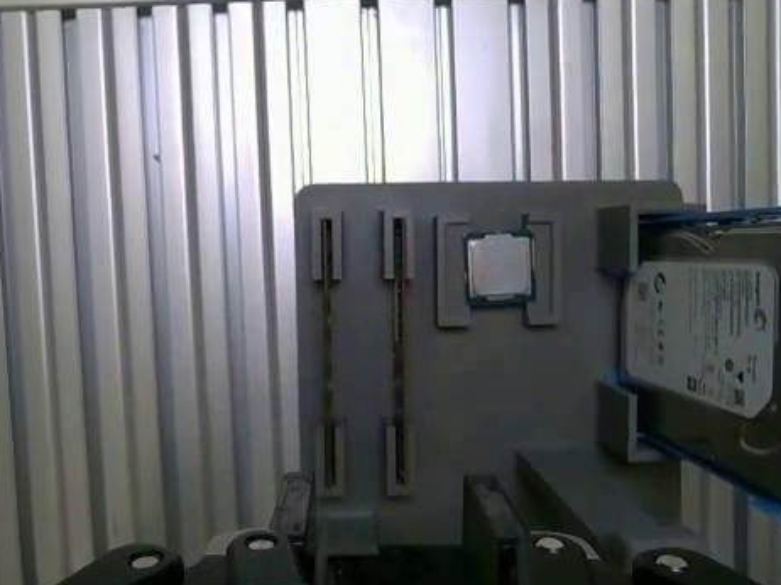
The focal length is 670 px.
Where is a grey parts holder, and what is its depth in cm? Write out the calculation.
Position in the image: (440, 384)
Edge pixels: (299, 369), (614, 365)
Apparent size = √((614 - 299)² + (369 - 365)²) = 315 px
Real size ≈ 16.8 cm
Depth = focal length × real size / apparent size = 670 × 16.8 / 315 = 35.7 cm
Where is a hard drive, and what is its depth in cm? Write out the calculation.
Position in the image: (753, 367)
Edge pixels: (752, 215), (752, 489)
Apparent size = 489 - 215 = 274 px
Real size ≈ 10.4 cm
Depth = focal length × real size / apparent size = 670 × 10.4 / 274 = 25.4 cm
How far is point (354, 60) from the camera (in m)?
0.353
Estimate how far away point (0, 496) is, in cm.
35.9
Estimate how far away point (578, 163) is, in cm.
35.7
